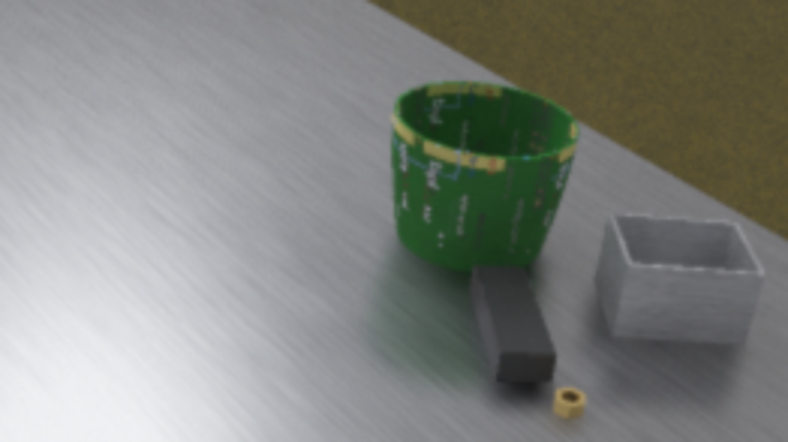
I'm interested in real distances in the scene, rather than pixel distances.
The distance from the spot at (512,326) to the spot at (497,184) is 9.6 cm.
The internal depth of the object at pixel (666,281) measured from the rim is 4.7 cm.
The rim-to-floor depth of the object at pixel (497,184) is 7.7 cm.
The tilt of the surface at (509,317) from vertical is 89°.
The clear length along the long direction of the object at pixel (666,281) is 7.8 cm.
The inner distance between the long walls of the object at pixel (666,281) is 6.0 cm.
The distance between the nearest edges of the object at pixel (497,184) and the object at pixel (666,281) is 3.4 cm.
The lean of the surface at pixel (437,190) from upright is 6°.
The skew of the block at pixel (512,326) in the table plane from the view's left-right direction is 84°.
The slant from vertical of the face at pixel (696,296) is 0°.
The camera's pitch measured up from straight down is 62°.
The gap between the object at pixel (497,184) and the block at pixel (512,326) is 2.0 cm.
